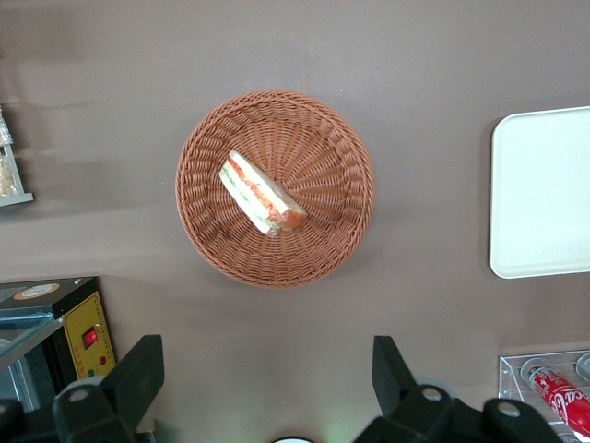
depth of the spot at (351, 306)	62.4 centimeters
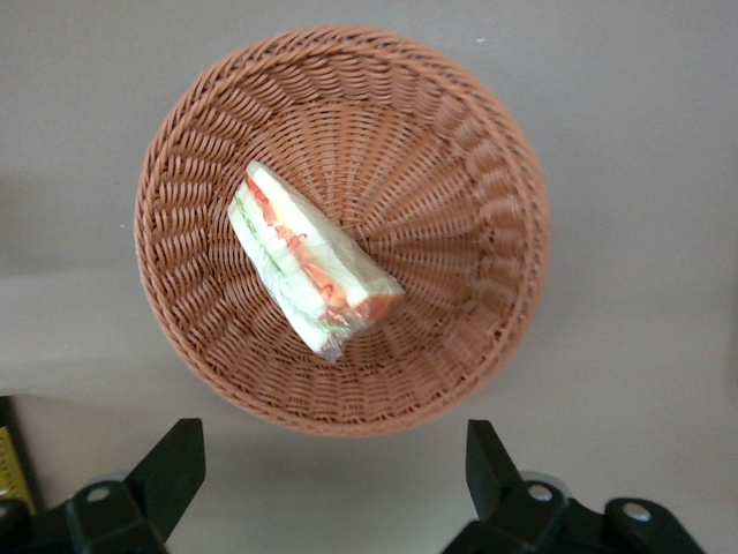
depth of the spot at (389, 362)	38.4 centimeters
